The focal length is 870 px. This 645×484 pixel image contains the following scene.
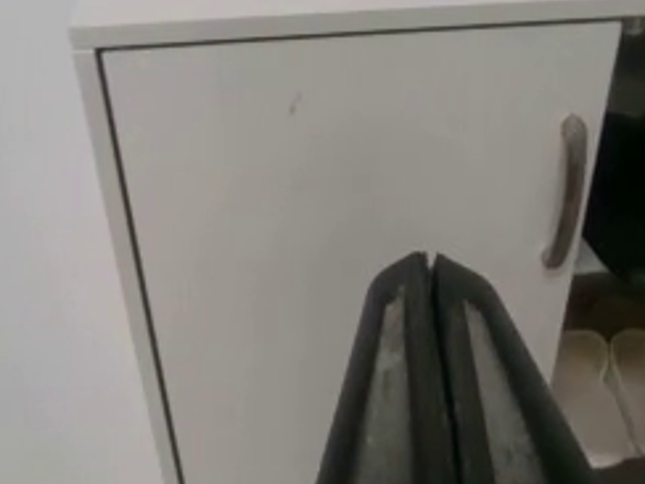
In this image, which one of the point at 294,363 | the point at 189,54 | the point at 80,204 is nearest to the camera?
the point at 189,54

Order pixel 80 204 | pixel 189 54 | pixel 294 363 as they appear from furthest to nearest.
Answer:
pixel 80 204 → pixel 294 363 → pixel 189 54

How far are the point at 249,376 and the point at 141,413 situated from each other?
0.332 meters

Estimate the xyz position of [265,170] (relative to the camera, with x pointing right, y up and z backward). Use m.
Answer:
(-0.021, 0.026, -0.327)

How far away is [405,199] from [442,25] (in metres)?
0.069

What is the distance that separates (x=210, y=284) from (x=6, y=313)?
0.319m

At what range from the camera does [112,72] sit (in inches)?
11.64

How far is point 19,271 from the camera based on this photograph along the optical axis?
596 millimetres

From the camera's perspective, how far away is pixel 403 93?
320 millimetres

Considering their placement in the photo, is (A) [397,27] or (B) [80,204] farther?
(B) [80,204]

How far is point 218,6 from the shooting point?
301mm

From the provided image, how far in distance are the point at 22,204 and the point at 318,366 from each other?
0.898ft

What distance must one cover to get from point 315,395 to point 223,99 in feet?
0.504

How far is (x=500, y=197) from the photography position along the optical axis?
35.3 cm

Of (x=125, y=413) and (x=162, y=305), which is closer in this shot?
(x=162, y=305)

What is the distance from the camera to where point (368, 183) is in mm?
338

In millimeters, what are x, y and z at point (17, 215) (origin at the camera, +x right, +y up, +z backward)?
(-196, 16, -573)

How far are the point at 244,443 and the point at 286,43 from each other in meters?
0.194

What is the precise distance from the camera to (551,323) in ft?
1.314

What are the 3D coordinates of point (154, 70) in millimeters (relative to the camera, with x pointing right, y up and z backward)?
(-55, 56, -298)

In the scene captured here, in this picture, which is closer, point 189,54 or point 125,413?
point 189,54

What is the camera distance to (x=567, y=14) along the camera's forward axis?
1.029 ft

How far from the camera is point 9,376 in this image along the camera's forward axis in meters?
0.647
